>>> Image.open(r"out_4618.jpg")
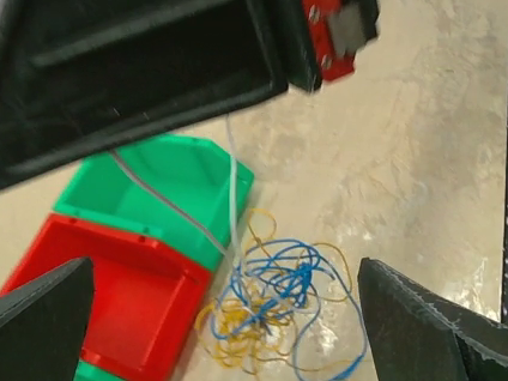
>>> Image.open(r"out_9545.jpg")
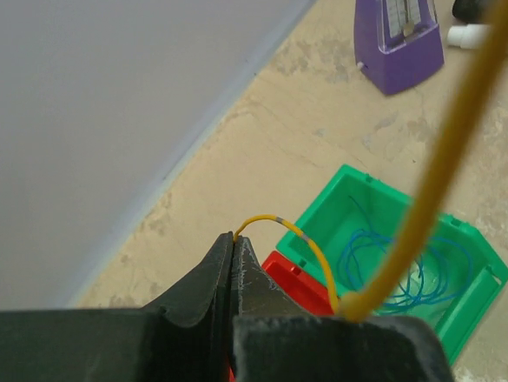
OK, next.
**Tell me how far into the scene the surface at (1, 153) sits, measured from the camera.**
The camera is 40.3 cm from the surface at (1, 153).

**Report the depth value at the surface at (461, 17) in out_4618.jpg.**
About 60.9 cm.

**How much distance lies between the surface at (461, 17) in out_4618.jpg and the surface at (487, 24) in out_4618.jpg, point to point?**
About 3.5 cm.

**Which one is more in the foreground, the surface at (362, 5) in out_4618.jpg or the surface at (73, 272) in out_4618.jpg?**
The surface at (362, 5) in out_4618.jpg, it seems.

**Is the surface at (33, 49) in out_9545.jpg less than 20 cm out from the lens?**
No.

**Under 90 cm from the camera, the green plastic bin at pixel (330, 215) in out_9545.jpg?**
Yes.

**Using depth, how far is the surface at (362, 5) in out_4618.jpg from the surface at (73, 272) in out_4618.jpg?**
roughly 9.9 cm

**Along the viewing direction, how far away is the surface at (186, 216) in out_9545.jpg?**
Close to 51.9 cm.

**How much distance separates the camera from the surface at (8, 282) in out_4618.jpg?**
The camera is 45.0 cm from the surface at (8, 282) in out_4618.jpg.

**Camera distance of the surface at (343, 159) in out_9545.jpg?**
46.6 cm, roughly.

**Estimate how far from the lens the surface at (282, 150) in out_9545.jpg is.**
I'd estimate 51.3 cm.

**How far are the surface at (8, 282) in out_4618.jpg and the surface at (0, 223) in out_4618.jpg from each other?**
19.3 cm or so.

